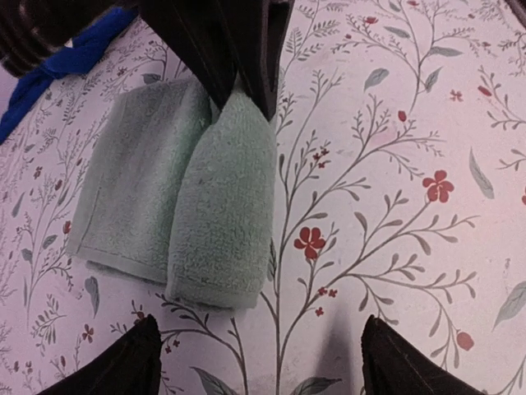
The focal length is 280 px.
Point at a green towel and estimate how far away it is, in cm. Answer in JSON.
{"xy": [222, 230], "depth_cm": 10.2}
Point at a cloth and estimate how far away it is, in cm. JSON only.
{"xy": [126, 369], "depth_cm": 6.5}
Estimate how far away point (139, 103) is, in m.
0.19
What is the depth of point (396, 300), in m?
0.11
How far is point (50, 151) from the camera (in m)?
0.24
